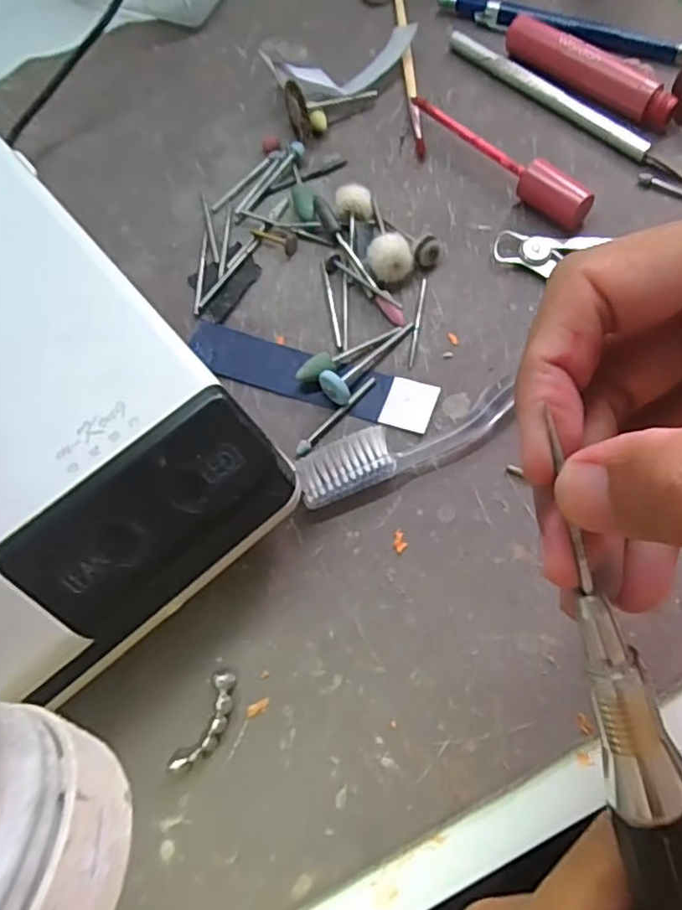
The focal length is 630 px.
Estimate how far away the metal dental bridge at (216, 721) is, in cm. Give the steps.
Edges: (228, 669), (176, 772)
Actual span ~ 3.8 cm
Span in the image = sqrt((228 - 176)**2 + (772 - 669)**2) = 115 px
Depth = focal length * actual span / span in the image = 630 * 3.8 / 115 = 20.8 cm
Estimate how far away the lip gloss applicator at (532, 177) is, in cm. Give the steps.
Edges: (412, 98), (585, 217)
Actual span ~ 9.3 cm
Span in the image = sqrt((585 - 412)**2 + (217 - 98)**2) = 210 px
Depth = focal length * actual span / span in the image = 630 * 9.3 / 210 = 27.9 cm
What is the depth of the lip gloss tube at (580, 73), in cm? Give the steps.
Edges: (509, 27), (673, 116)
Actual span ~ 8.7 cm
Span in the image = sqrt((673 - 509)**2 + (116 - 27)**2) = 187 px
Depth = focal length * actual span / span in the image = 630 * 8.7 / 187 = 29.3 cm
